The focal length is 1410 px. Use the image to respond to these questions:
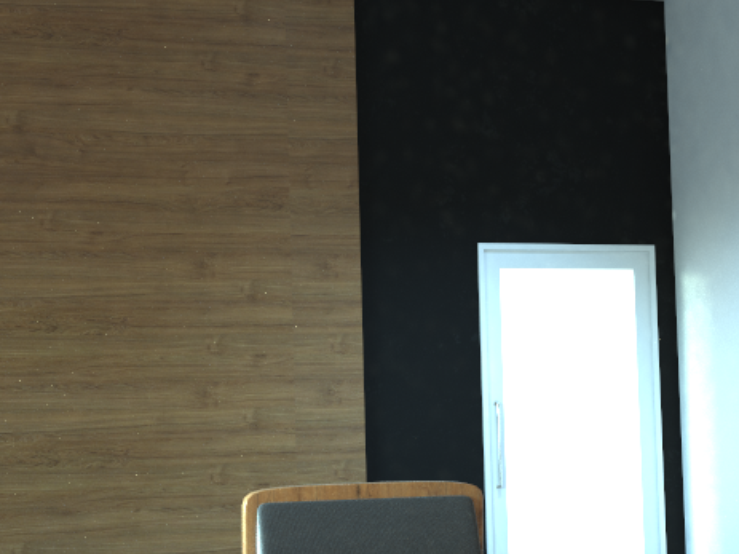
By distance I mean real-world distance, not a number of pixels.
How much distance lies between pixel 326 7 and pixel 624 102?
80.7 inches

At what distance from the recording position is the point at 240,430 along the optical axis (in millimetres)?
7780

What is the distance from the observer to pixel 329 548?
217cm

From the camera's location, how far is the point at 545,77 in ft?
28.9

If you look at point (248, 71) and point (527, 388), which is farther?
point (527, 388)

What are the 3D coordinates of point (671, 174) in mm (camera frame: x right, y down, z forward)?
(1871, -635, 9076)

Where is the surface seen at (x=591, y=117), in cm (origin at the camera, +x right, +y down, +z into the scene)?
(135, -98, 890)

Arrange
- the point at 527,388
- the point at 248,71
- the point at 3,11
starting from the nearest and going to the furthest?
the point at 3,11, the point at 248,71, the point at 527,388

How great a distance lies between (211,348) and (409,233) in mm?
1419

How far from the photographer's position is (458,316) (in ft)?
27.7

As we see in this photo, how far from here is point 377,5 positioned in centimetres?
844

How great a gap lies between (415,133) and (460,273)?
2.86 feet

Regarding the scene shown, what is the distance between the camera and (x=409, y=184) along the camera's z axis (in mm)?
8409

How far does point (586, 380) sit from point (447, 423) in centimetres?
97

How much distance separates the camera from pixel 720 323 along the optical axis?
8.59 metres

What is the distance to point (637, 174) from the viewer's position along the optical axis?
29.5 feet

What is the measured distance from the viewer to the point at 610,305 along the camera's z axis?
29.1 ft

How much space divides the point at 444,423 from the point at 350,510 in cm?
618

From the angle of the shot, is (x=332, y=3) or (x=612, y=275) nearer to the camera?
(x=332, y=3)

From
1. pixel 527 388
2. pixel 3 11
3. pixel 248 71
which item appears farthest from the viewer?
pixel 527 388

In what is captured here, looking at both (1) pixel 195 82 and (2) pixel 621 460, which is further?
(2) pixel 621 460

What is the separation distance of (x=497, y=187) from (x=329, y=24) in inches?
55.8

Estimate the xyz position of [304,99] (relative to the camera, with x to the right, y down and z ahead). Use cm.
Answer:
(-38, -101, 810)
